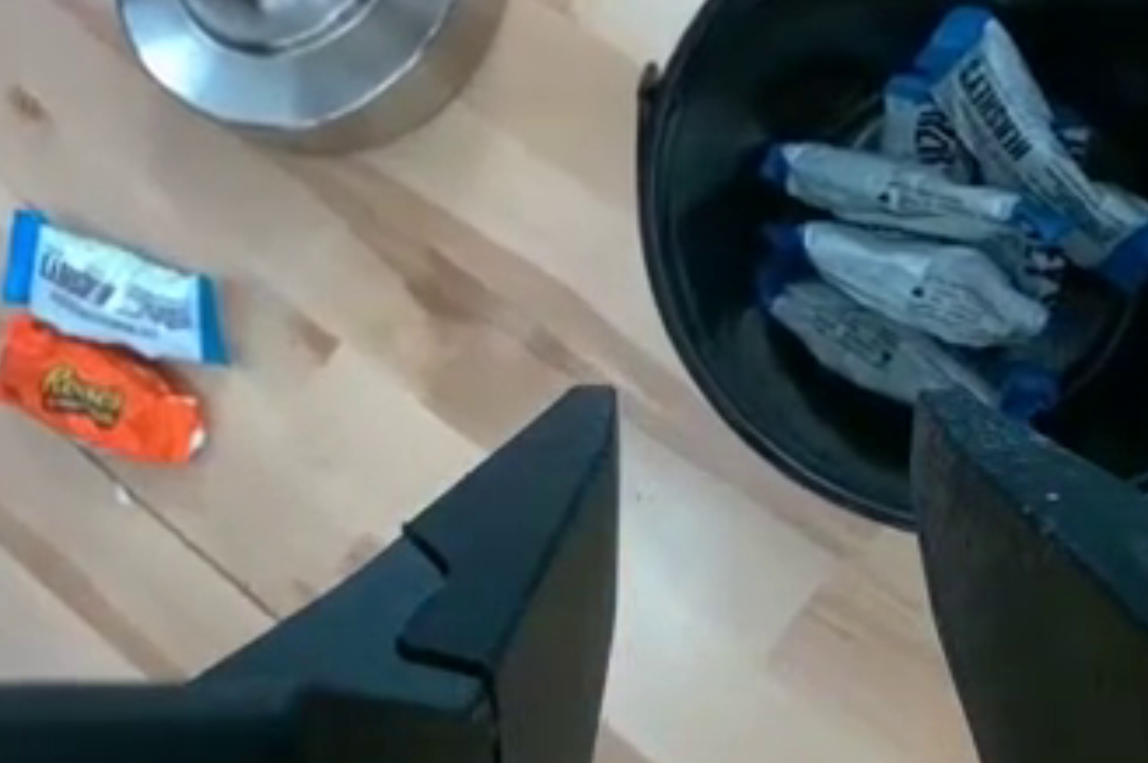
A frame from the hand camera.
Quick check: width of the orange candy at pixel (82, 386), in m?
about 0.031 m
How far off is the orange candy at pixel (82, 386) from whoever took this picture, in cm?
about 37.8 cm
